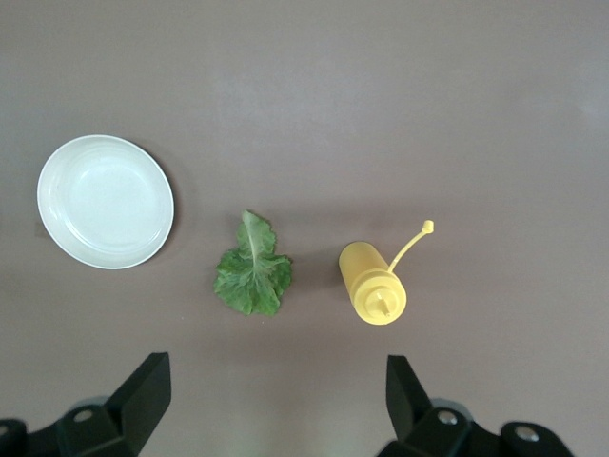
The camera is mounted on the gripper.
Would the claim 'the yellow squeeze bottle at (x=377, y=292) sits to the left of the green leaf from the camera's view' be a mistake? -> Yes.
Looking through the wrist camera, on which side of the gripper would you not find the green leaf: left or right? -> Right.
